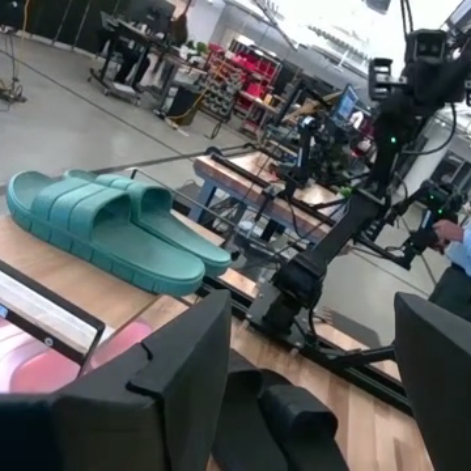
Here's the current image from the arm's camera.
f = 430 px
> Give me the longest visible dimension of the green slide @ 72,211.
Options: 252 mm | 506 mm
252 mm
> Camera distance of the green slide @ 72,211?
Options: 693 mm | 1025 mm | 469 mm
469 mm
